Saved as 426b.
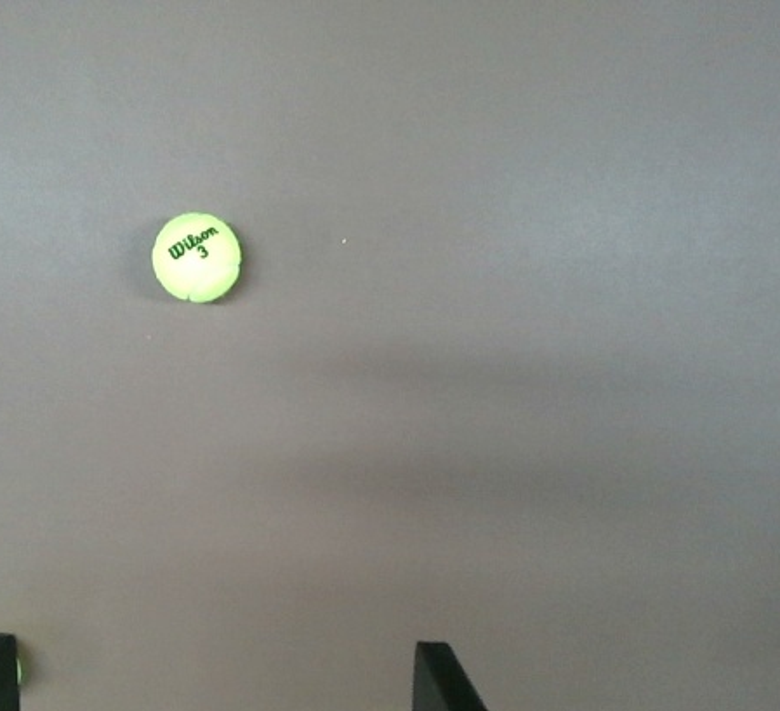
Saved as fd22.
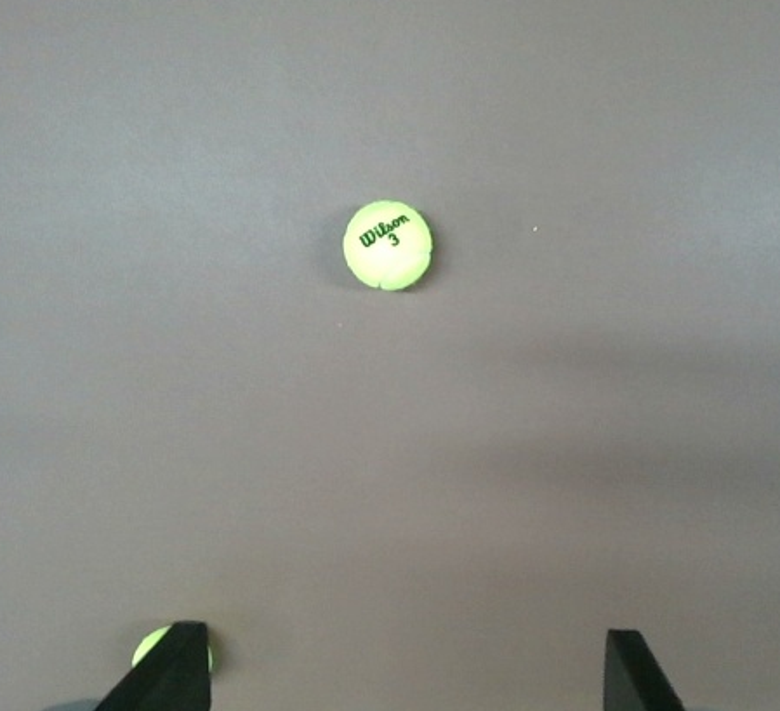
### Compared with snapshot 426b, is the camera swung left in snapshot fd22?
Yes.

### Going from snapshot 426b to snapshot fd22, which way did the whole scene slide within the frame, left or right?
Right.

